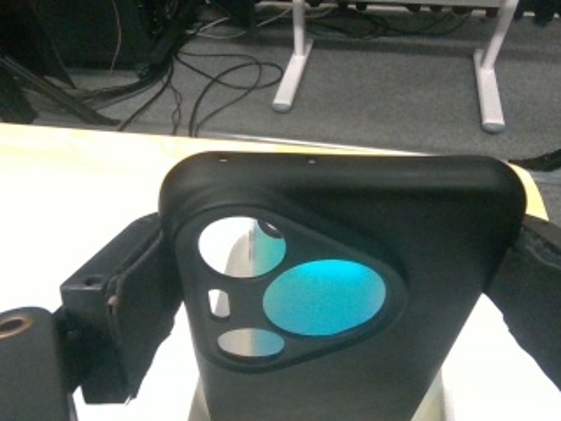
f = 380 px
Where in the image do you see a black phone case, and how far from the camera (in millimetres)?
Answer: (337, 290), 86 mm
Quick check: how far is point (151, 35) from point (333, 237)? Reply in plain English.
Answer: Point (151, 35) and point (333, 237) sit about 1674 mm from each other.
